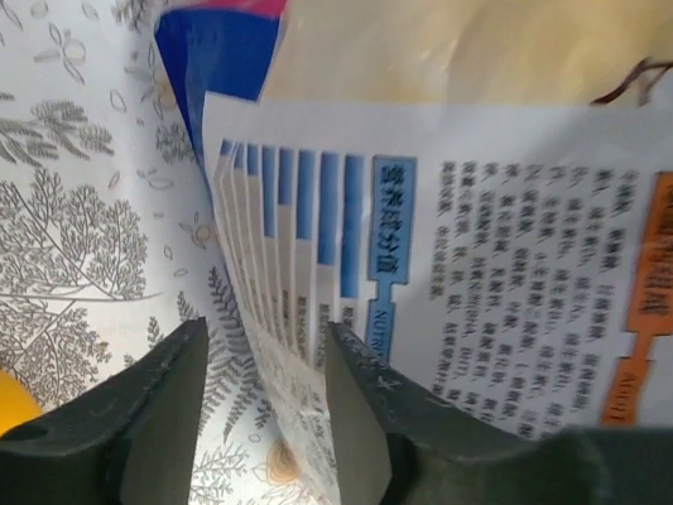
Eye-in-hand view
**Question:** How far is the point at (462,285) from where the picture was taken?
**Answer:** The depth is 5.9 in.

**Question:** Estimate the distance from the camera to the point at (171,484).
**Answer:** It's roughly 3.7 in from the lens.

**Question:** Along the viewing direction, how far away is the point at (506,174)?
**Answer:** Close to 5.4 in.

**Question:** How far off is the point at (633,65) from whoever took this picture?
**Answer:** Estimated at 4.9 in.

